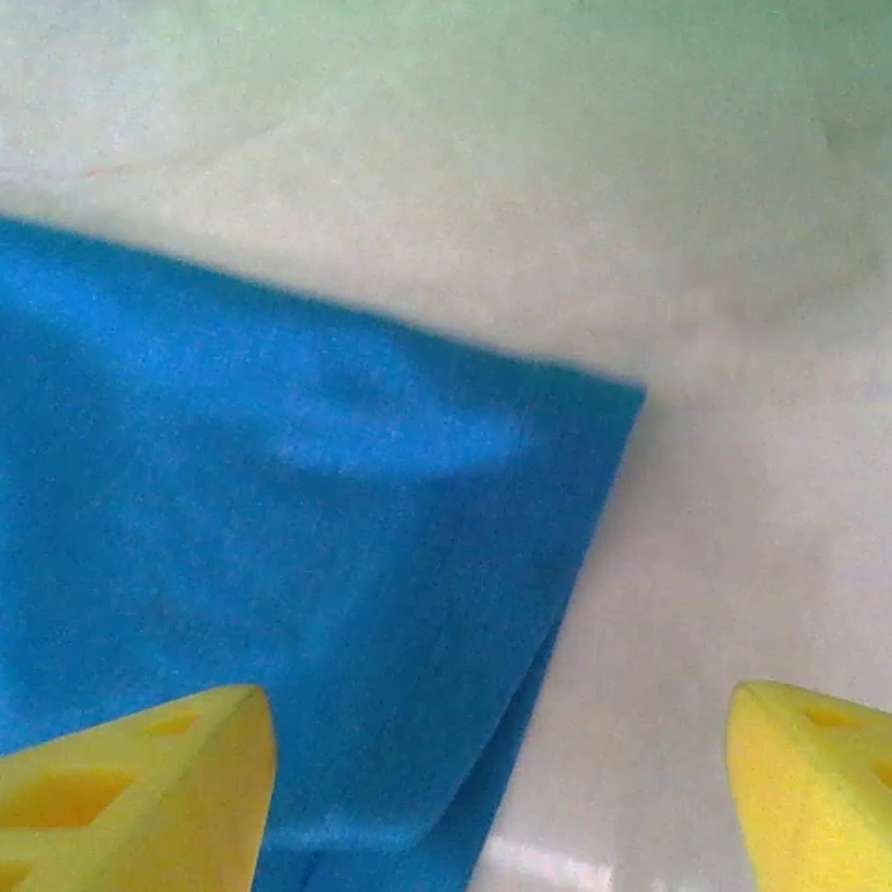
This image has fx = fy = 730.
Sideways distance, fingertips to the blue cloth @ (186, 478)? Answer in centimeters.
The lateral move that lines the hand up with the blue cloth @ (186, 478) is 6.4 centimeters to the left.
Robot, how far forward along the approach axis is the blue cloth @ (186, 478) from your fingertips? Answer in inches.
Moving straight along its axis, the tool tip reaches the level of the blue cloth @ (186, 478) after 2.6 inches.
